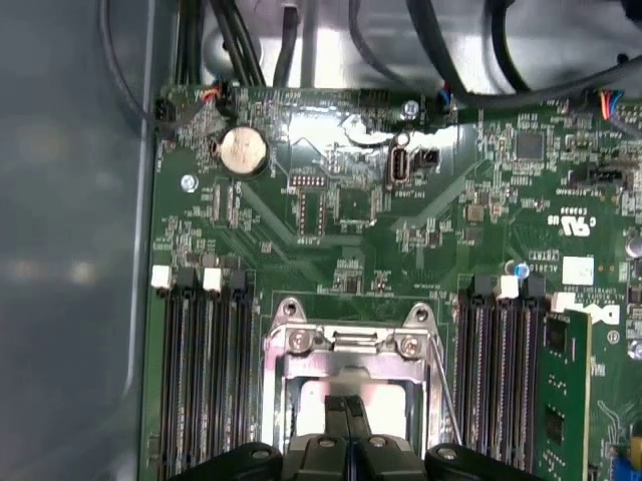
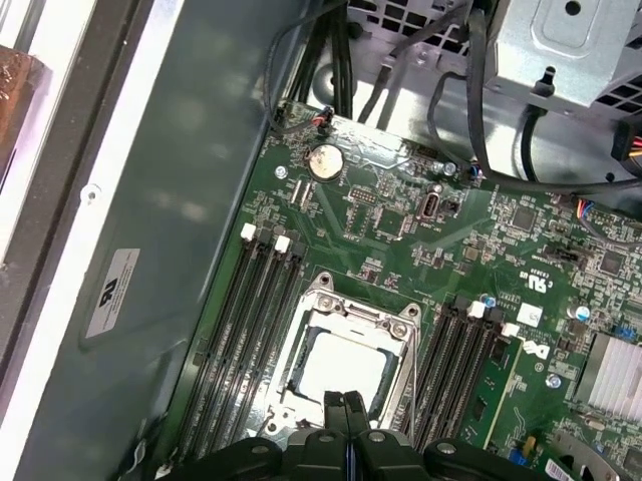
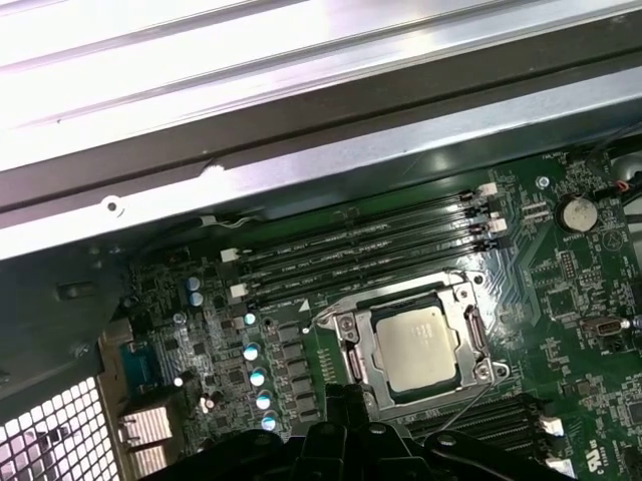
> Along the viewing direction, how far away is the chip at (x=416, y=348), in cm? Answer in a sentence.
The depth is 22.4 centimetres.
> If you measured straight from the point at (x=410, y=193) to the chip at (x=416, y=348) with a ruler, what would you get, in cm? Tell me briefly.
About 8.9 centimetres.
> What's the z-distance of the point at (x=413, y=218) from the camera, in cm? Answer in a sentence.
The camera is 23.2 centimetres from the point at (x=413, y=218).
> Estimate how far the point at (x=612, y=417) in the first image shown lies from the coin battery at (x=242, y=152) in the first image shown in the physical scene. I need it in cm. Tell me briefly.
Straight line: 19.2 centimetres.
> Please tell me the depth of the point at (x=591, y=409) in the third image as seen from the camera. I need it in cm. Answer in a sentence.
I'd say 23.2 centimetres.
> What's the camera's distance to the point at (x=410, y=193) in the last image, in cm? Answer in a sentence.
It's 23.2 centimetres away.
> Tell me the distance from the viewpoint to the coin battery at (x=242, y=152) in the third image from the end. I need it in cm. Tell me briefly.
Estimated at 16.6 centimetres.
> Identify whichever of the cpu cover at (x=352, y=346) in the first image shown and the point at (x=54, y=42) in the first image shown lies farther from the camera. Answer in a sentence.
It's the cpu cover at (x=352, y=346) in the first image shown.
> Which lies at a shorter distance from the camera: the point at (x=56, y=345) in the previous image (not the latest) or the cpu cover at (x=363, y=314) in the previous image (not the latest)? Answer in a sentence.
The point at (x=56, y=345) in the previous image (not the latest) sits closer.
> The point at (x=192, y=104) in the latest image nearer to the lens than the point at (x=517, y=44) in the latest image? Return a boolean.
False
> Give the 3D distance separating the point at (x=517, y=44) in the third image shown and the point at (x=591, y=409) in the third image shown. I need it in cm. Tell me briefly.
About 23.6 centimetres.
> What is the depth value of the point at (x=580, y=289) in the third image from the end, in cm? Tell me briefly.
16.8 centimetres from the camera.
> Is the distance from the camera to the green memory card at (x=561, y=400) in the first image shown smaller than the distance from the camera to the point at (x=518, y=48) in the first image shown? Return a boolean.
True
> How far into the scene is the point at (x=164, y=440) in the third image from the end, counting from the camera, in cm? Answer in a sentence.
That's 16.9 centimetres.
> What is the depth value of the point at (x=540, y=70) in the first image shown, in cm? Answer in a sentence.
That's 18.1 centimetres.
